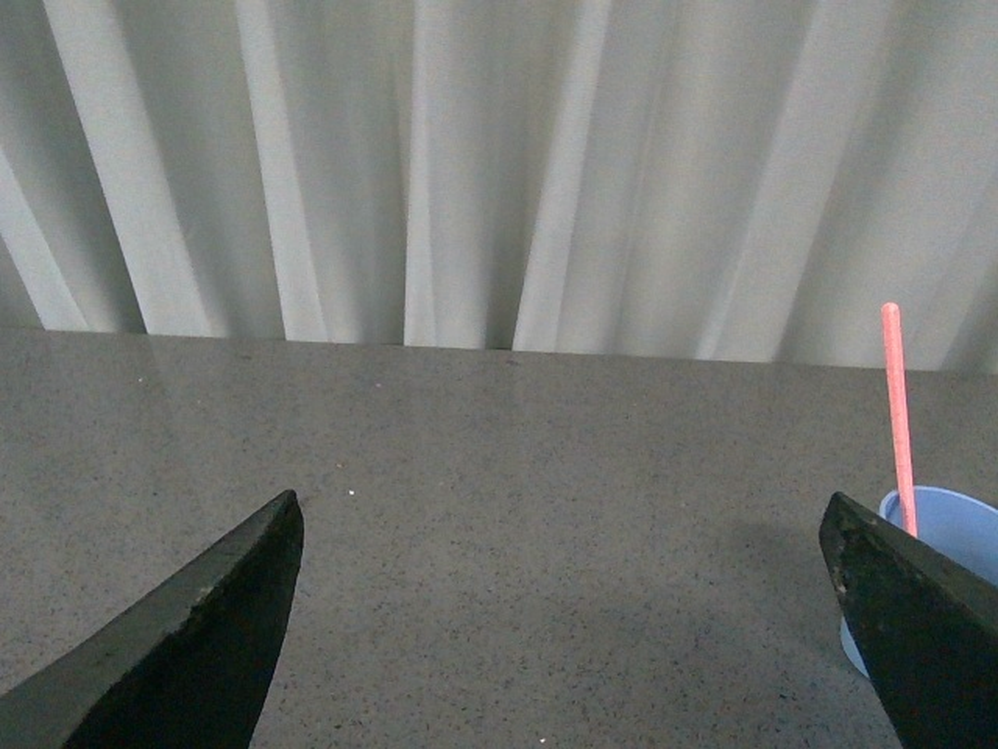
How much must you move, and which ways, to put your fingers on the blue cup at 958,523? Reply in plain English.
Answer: 0.252 meters right, 0.174 meters down and 0.185 meters forward from the fingertips.
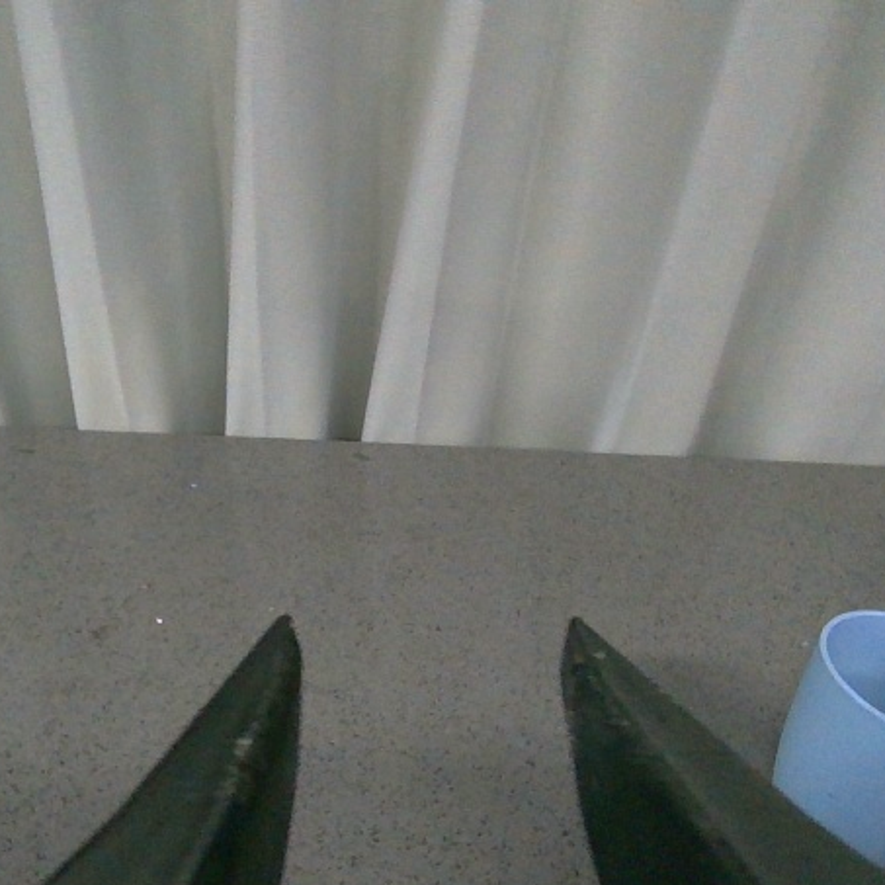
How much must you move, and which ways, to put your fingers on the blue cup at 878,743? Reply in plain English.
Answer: 0.198 meters right, 0.171 meters down and 0.133 meters forward from the fingertips.
